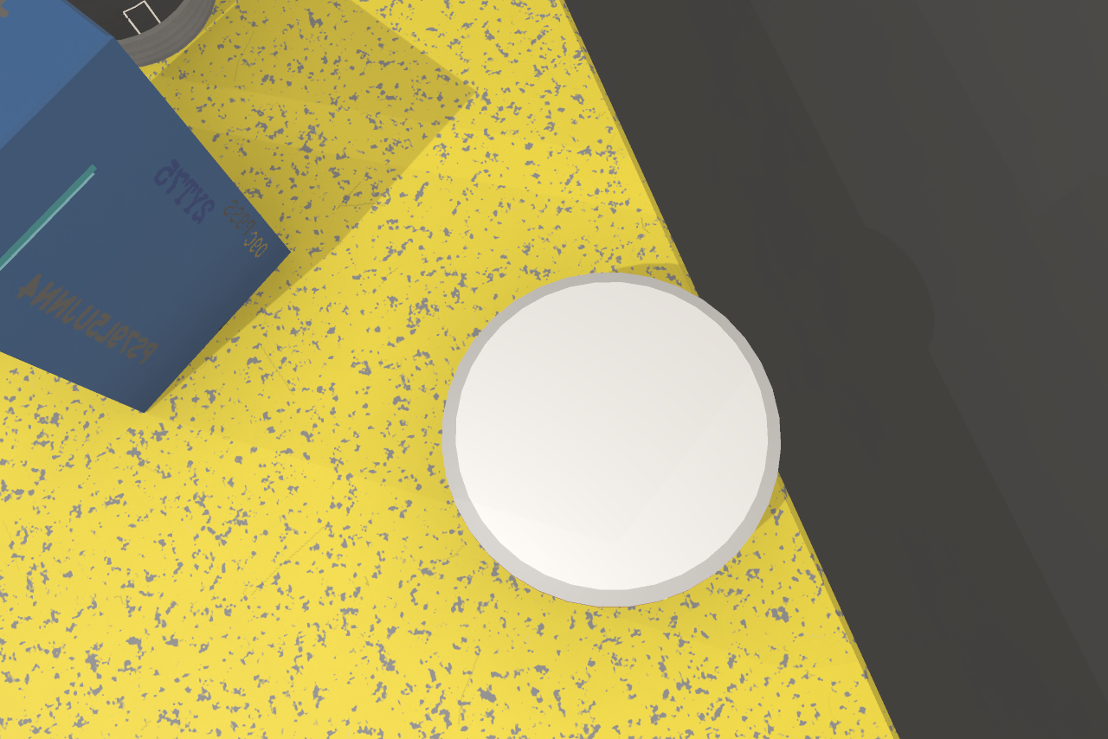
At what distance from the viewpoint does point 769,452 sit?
23.1cm

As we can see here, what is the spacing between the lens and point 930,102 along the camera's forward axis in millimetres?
468

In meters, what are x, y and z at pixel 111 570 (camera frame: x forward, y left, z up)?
(0.262, 0.123, -0.056)

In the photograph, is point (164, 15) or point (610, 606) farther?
point (164, 15)

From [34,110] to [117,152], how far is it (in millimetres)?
24

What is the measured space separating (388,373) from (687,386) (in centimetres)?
9.0

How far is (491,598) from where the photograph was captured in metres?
0.26

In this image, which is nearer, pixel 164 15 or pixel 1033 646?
pixel 164 15

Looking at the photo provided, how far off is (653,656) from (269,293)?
15.1 centimetres

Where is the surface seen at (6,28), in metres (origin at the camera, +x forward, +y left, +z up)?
(0.174, 0.101, 0.063)

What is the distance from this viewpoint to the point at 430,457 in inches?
10.53

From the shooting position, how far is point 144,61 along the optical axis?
296mm

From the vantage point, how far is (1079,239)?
0.40m

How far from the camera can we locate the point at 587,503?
229 mm

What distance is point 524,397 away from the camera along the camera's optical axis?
23.5cm

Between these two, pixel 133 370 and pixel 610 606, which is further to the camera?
pixel 133 370

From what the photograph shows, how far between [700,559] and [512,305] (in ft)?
0.26

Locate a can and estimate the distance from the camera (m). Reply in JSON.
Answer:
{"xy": [611, 440], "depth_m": 0.232}
